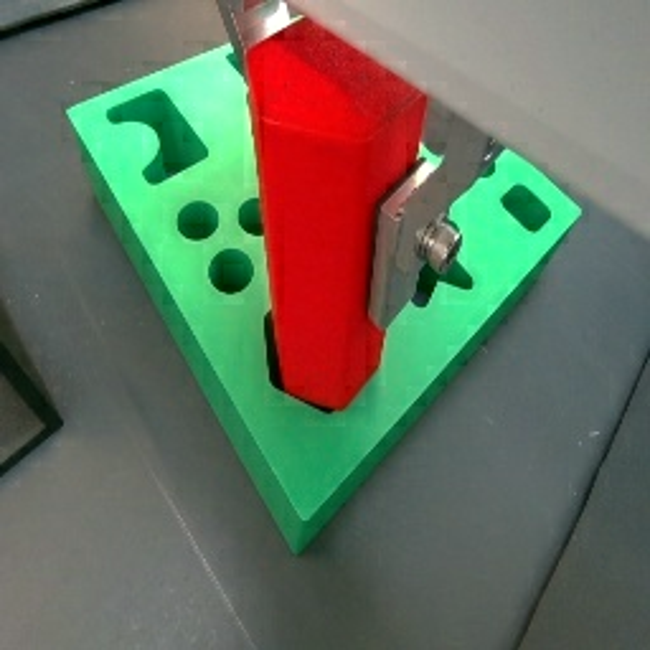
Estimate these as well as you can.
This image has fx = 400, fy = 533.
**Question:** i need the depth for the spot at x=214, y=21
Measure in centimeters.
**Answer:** The camera is separated from the spot at x=214, y=21 by 38.6 cm.

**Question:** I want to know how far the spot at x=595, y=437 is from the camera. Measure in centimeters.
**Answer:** The distance from the camera to the spot at x=595, y=437 is 23.7 cm.

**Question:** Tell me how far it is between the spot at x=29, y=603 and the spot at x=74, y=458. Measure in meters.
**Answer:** The distance of the spot at x=29, y=603 from the spot at x=74, y=458 is about 0.049 m.

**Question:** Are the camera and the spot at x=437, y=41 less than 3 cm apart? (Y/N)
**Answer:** N

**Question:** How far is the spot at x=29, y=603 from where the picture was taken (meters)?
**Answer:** The spot at x=29, y=603 lies at roughly 0.172 m from the camera.

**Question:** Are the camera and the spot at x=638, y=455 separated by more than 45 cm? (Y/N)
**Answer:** N

